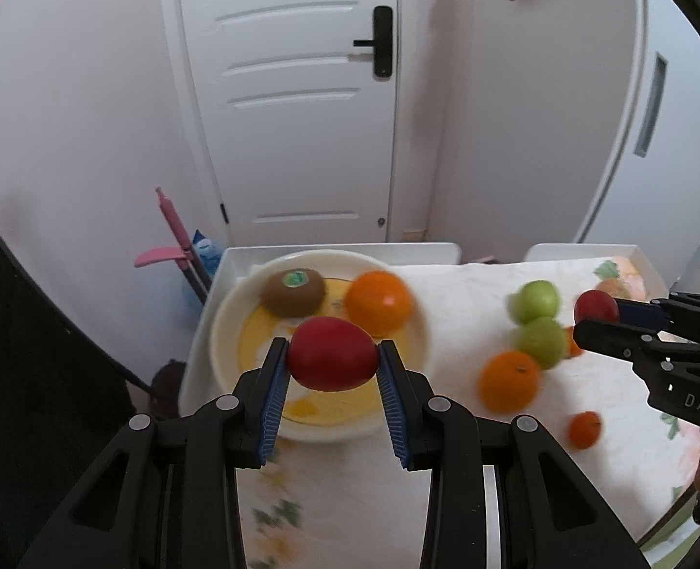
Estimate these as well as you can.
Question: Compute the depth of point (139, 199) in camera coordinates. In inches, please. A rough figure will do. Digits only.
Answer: 27

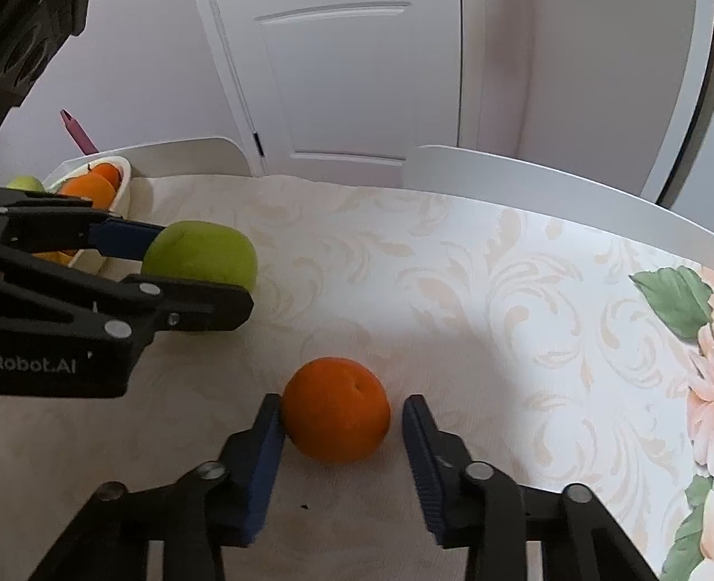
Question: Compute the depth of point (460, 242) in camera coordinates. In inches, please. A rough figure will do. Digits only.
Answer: 7

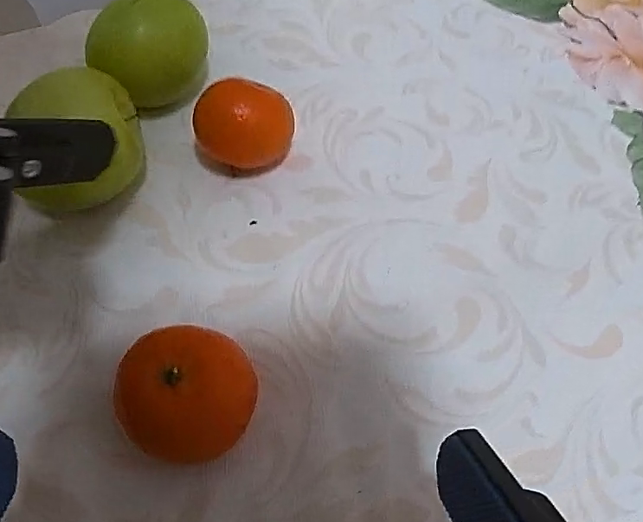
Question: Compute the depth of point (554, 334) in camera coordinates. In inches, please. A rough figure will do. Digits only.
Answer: 6

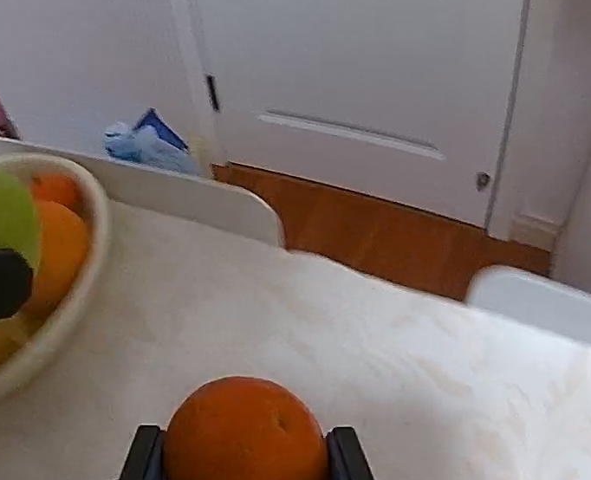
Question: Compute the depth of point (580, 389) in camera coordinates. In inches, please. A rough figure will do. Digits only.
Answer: 8

